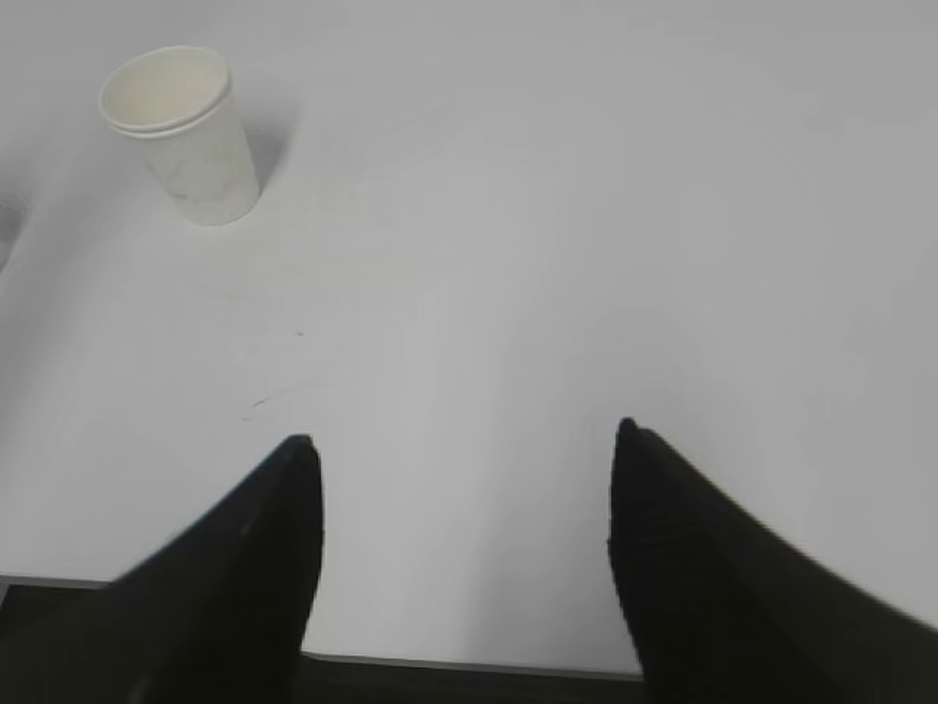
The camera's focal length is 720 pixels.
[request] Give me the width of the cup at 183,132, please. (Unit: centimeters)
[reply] Just about 6.4 cm.
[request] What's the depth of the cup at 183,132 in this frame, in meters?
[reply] 0.397 m.
